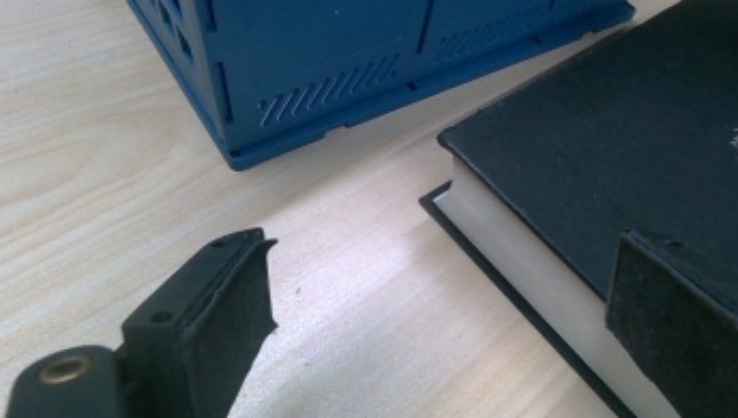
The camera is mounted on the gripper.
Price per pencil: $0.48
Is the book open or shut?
The book is shut.
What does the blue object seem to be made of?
Hard plastic
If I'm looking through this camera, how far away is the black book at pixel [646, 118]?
About 6.6 inches.
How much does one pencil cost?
One pencil costs $0.48.
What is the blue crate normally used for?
It is normally used for storing or carrying things.
